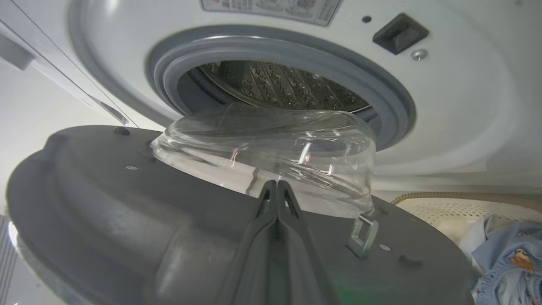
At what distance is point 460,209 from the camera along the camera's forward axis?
0.410m

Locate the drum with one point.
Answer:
(279, 84)

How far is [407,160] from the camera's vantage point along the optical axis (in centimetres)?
32.4

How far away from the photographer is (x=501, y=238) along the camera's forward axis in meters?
0.317

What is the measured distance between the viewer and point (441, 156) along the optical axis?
0.877 feet

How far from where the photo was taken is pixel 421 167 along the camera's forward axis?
0.323 m

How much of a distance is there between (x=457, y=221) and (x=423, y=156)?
0.269 m

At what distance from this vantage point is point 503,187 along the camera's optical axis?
0.285 m

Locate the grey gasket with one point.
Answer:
(275,46)

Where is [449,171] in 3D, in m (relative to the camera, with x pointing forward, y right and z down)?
(0.297, 0.262, 0.027)

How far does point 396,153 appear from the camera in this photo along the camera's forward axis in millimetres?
310

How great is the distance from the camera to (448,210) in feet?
1.402

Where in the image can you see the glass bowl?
[262,144]

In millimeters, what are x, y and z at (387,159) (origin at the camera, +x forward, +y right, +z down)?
(343, 194, 11)
